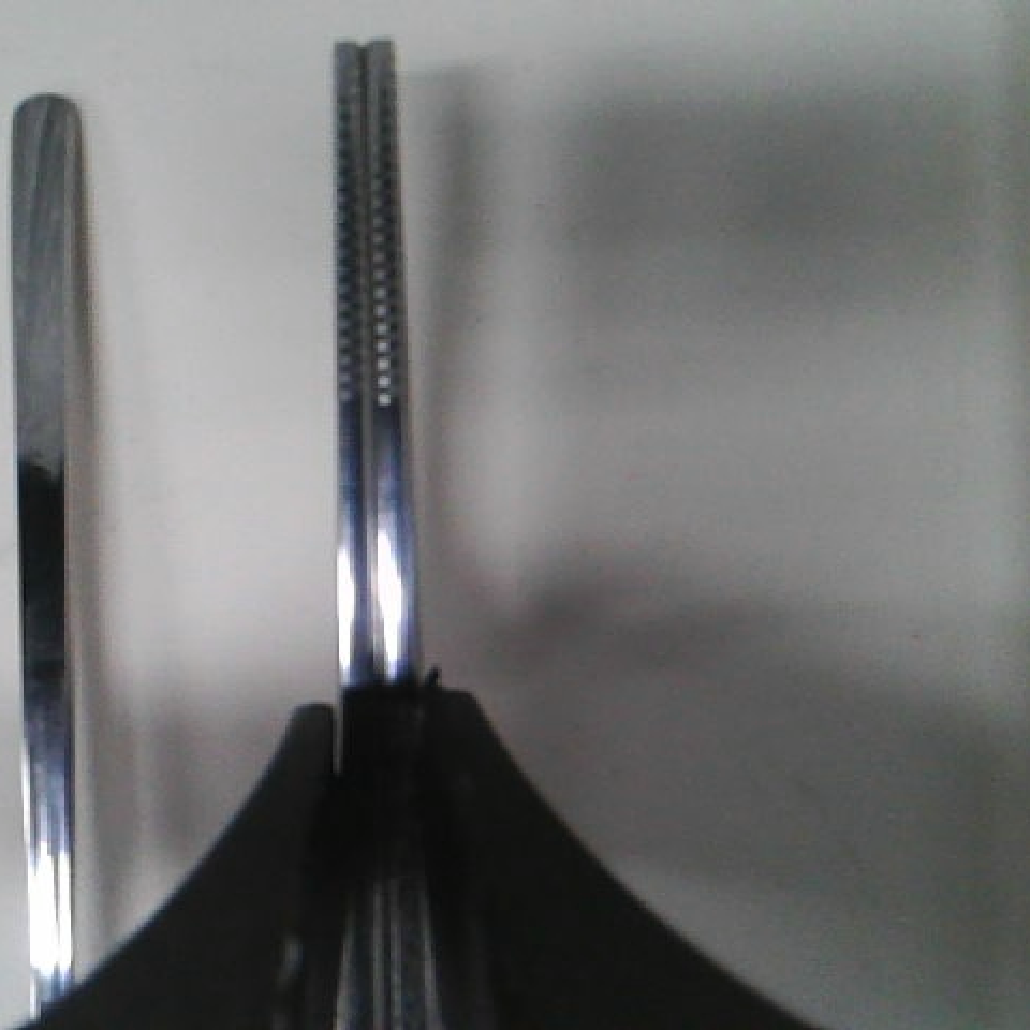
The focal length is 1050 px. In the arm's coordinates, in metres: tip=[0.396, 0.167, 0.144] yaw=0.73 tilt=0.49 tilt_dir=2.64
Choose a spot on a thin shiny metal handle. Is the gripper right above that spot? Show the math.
Thin shiny metal handle: pixel (46, 162)
Going straight down, the gripper lands at: (393, 780)
Error right in the image ~ -0.051 m
Error up in the image ~ 0.083 m
Image right, in the arm's axes = (cos(yaw), sin(yaw)) = (cos(0.73), sin(0.73)) = (0.745, 0.667)
Image up, in the arm's axes = (-sin(yaw), cos(yaw)) = (-0.667, 0.745)
Move = error right * image right + error up * image up = -0.051 * (0.745, 0.667) + 0.083 * (-0.667, 0.745) = (-0.093, 0.028) m
New position = tip + move = (0.396, 0.167) + (-0.093, 0.028) = (0.303, 0.195) m
Distance to move = sqrt((-0.093)**2 + 0.028**2) = 0.097 m
Lined up (within 0.02 m)? 0.097 >= 0.02, so no
